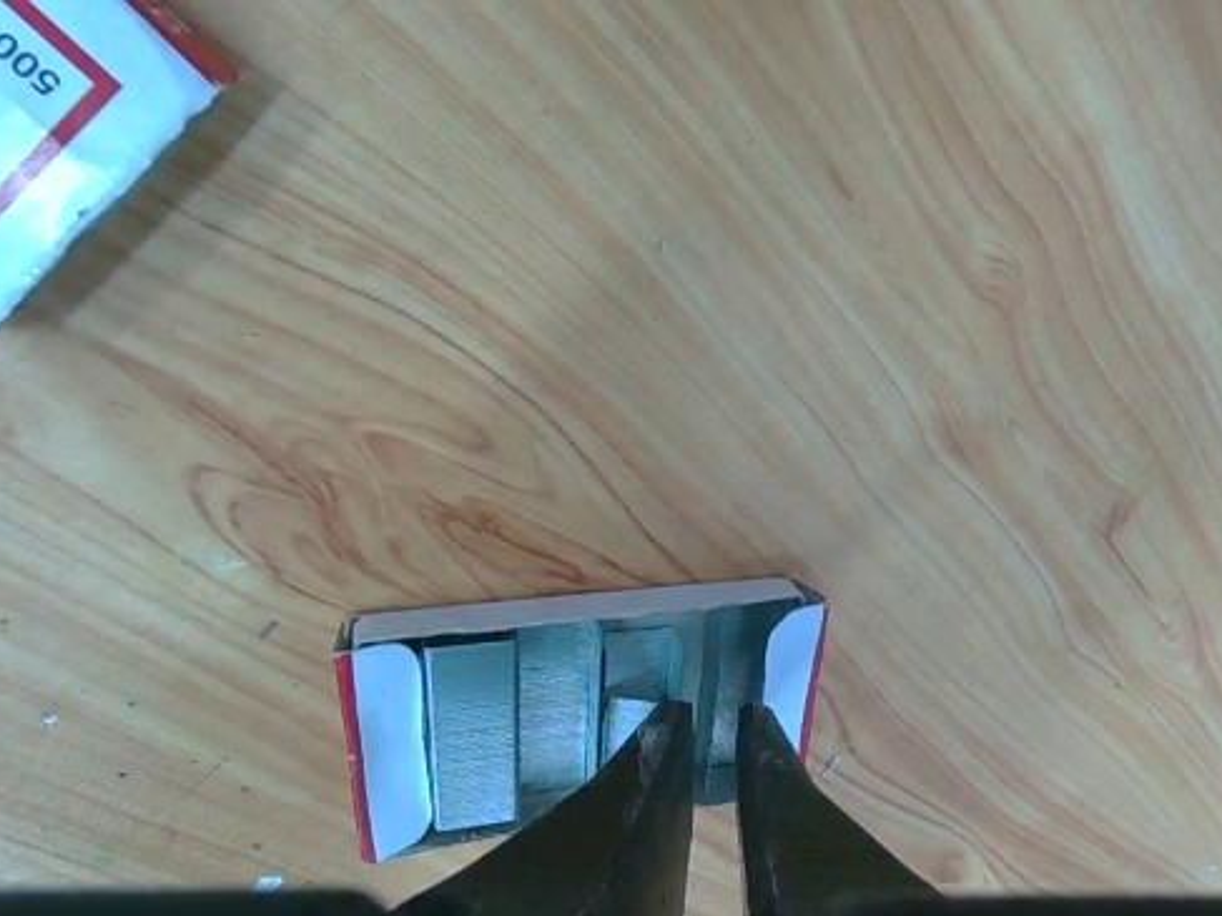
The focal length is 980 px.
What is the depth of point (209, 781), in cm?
14.3
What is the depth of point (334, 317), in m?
0.119
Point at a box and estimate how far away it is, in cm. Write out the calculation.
Position in the image: (480, 708)
Edge pixels: (348, 741), (813, 680)
Size in the image = √((813 − 348)² + (741 − 680)²) = 469 px
True size ≈ 7.2 cm
Depth = focal length × true size ÷ size in the image = 980 × 7.2 ÷ 469 = 15.0 cm
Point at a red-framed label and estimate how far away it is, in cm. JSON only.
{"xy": [51, 48], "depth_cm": 8.8}
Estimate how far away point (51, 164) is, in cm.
9.1
